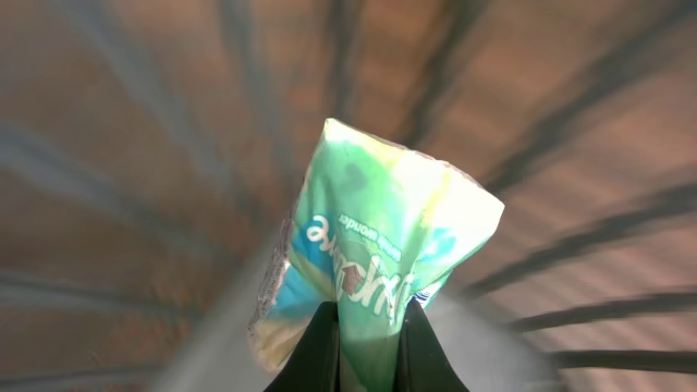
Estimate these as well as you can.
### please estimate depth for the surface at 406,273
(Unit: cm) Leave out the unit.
7.5

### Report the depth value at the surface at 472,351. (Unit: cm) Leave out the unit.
22.6

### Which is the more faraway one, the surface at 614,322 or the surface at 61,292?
surface at 614,322

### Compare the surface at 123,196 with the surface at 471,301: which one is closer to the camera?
surface at 123,196

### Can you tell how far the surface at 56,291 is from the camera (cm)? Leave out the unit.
12.4

